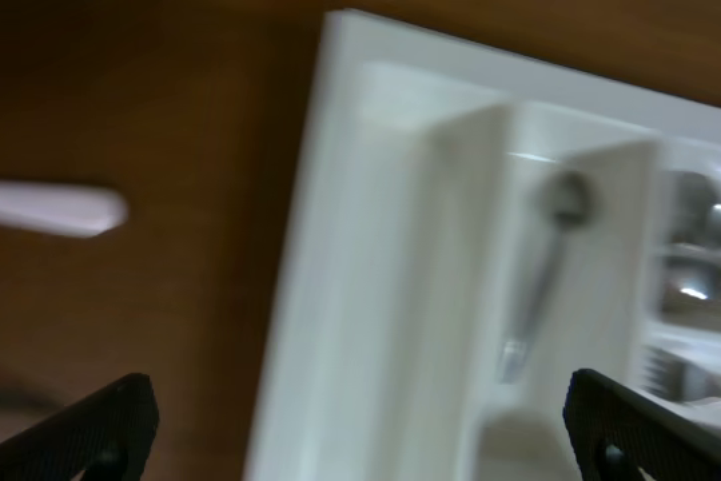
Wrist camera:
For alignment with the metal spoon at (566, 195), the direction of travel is right.
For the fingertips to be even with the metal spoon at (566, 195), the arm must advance 6.7 inches.
